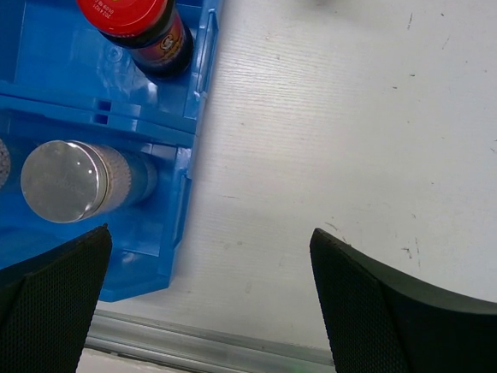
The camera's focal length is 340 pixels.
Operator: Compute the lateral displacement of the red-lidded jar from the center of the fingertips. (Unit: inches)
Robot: Left 2.1 inches.
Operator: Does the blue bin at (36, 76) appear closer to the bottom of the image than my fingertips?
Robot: No.
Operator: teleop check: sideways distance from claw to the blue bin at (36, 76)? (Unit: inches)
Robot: Left 8.2 inches.
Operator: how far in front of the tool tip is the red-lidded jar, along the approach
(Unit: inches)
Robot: About 6.4 inches.
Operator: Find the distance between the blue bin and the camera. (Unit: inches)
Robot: About 14.8 inches.
